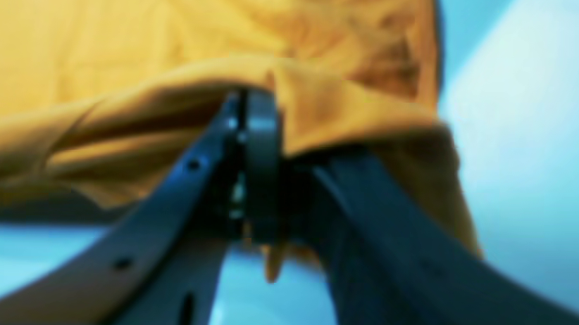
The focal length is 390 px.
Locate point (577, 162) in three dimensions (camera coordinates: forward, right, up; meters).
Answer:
(0.175, 0.127, 0.000)

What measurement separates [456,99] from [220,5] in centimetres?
14.3

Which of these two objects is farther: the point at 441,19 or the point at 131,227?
the point at 441,19

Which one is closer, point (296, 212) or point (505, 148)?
point (296, 212)

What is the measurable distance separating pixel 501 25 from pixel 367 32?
67 mm

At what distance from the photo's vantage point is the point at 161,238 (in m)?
0.063

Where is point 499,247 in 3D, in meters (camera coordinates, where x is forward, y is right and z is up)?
(0.178, 0.092, -0.037)

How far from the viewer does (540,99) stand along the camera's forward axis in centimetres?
18.4

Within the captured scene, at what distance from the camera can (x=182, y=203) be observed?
72 mm

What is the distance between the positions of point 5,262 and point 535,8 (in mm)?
342

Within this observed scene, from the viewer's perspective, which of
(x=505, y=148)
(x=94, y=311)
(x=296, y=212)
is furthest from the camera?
(x=505, y=148)

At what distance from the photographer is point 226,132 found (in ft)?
0.312

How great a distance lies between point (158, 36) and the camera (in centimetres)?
23.0

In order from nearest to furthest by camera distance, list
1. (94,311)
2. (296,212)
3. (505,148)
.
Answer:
(94,311), (296,212), (505,148)

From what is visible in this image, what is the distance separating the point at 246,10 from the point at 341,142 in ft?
0.515

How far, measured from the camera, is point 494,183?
182mm

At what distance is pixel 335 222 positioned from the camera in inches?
3.08

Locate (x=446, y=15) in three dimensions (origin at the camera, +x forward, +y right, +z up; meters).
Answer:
(0.203, 0.084, 0.078)

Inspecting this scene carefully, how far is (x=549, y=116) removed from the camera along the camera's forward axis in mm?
182

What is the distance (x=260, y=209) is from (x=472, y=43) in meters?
0.161

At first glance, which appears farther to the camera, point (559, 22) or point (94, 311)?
point (559, 22)

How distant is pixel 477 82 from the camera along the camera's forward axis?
193mm

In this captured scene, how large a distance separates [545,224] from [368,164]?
0.437 feet
